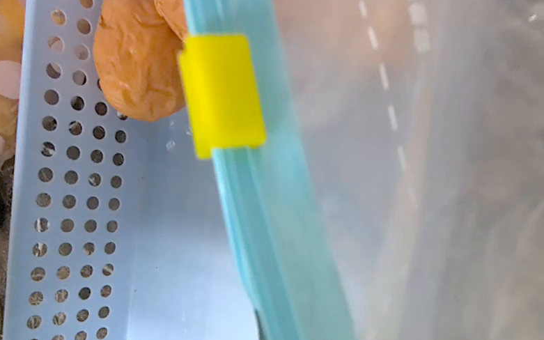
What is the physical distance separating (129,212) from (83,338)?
0.088 m

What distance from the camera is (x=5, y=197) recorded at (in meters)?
0.498

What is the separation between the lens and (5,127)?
359 mm

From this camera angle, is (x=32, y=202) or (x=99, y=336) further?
(x=99, y=336)

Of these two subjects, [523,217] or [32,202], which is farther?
[32,202]

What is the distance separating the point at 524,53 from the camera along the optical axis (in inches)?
7.95

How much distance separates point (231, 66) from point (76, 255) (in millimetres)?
295

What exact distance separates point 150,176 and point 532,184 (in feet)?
0.838

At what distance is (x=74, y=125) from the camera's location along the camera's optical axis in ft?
1.077

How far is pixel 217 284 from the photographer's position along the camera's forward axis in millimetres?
306

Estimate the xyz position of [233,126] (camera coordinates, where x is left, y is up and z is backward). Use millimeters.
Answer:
(5, 5, -70)

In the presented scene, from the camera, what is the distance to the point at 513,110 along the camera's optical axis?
0.202 meters

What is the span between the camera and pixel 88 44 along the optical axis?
0.327 metres

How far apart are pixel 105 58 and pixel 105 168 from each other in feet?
0.238

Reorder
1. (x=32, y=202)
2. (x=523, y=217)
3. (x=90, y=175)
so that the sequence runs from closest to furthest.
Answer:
(x=523, y=217) → (x=32, y=202) → (x=90, y=175)

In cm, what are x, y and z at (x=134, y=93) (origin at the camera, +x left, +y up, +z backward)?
(7.8, 4.0, -30.0)

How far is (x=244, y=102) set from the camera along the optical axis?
70 mm
